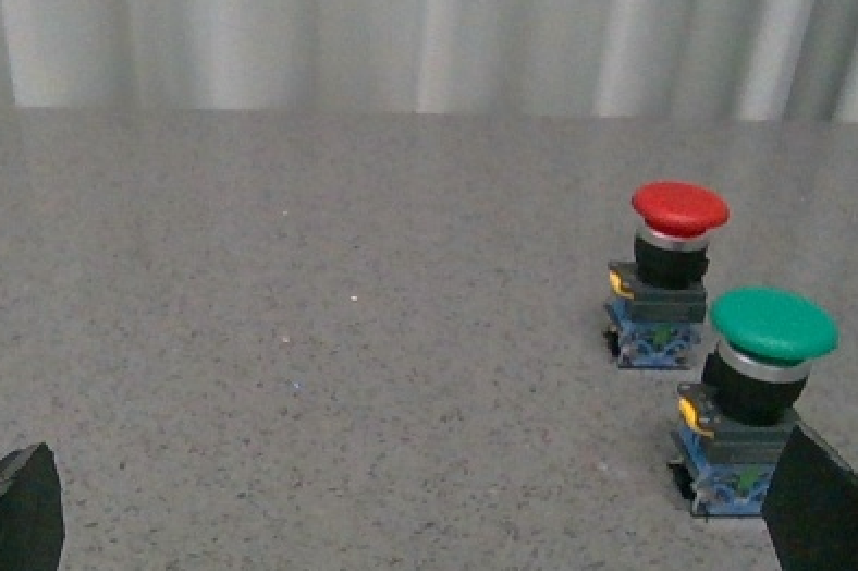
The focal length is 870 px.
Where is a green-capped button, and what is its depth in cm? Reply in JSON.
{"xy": [780, 325], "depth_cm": 27.1}
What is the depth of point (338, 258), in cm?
46.6
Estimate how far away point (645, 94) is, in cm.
68.1
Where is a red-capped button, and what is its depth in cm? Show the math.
Location: (682, 210)
Edges: (636, 209), (728, 209)
Span in pixels = 728 − 636 = 92 px
Physical span ≈ 3.6 cm
Depth = focal length × physical span ÷ span in pixels = 870 × 3.6 ÷ 92 = 34.0 cm
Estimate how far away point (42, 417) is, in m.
0.347
